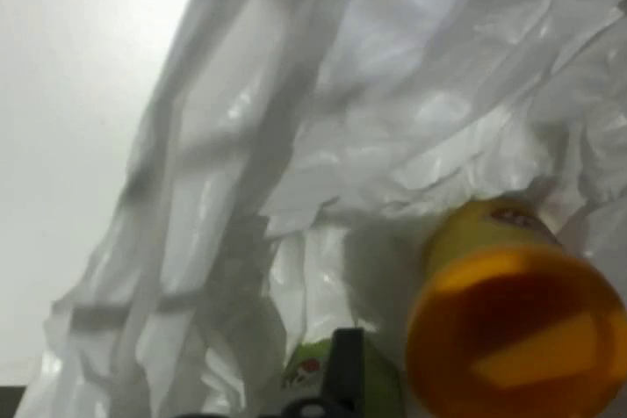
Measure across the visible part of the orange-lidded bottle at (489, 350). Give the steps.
Real size ≈ 4.9 cm
Endpoints: (430, 413), (576, 258)
Size in pixels = √((576 - 430)² + (413 - 258)²) = 213 px
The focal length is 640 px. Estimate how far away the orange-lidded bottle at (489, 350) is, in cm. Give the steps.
Depth = focal length × real size / size in pixels = 640 × 4.9 / 213 = 14.7 cm
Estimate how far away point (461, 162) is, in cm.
17.1
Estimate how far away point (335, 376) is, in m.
0.13
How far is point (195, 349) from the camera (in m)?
0.16
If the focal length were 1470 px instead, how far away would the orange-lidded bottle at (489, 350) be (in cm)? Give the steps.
Depth = focal length × real size / size in pixels = 1470 × 4.9 / 213 = 33.8 cm
